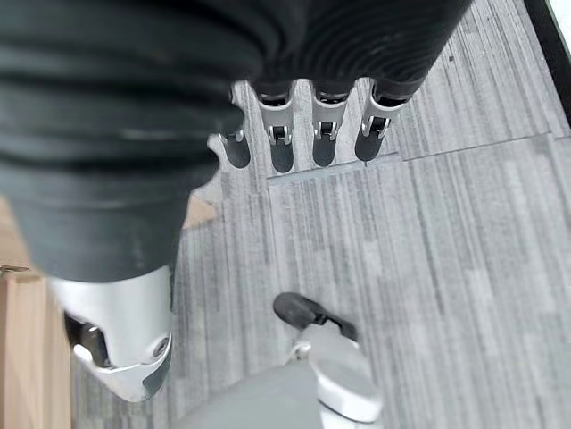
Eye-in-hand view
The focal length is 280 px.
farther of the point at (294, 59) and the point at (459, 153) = The point at (459, 153).
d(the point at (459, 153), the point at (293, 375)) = 581 mm.
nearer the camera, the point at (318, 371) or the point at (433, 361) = The point at (318, 371).
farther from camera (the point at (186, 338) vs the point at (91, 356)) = The point at (186, 338).
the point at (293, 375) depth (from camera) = 232 mm.
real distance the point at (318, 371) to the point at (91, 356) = 205 mm.
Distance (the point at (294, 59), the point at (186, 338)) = 618 mm.
